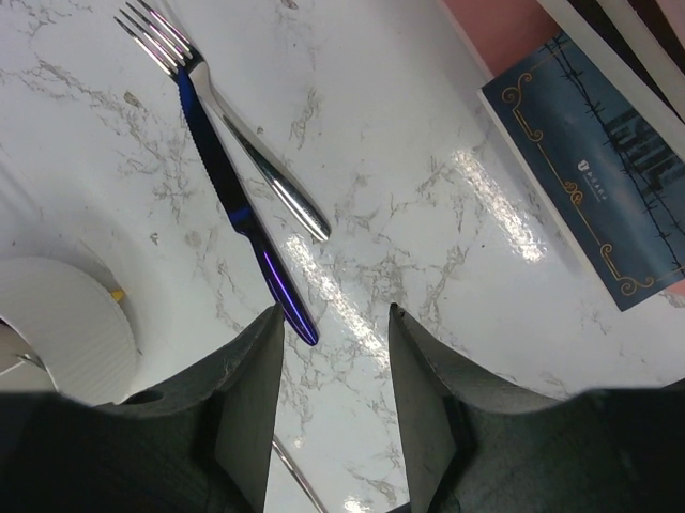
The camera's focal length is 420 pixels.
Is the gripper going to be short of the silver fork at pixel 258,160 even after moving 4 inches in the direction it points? yes
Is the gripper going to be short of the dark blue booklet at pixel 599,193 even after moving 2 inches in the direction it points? yes
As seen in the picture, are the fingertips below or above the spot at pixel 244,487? above
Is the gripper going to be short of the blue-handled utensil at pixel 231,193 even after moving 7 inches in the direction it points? no
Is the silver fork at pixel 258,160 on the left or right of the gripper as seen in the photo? left
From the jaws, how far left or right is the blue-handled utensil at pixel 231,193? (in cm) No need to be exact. 7 centimetres left
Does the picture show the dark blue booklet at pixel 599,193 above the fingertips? yes
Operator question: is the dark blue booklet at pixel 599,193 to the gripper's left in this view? no
